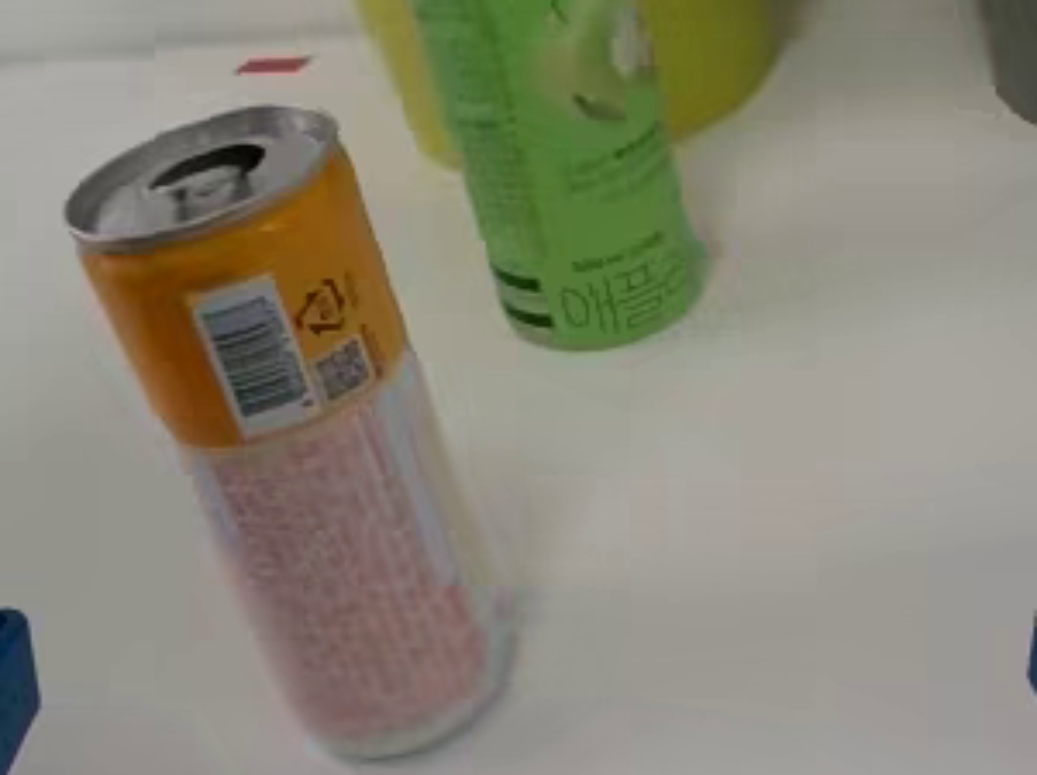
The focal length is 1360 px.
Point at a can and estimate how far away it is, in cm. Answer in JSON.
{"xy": [249, 291], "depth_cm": 23.1}
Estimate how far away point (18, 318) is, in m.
0.532
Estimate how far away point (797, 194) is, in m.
0.466
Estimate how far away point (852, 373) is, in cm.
36.9
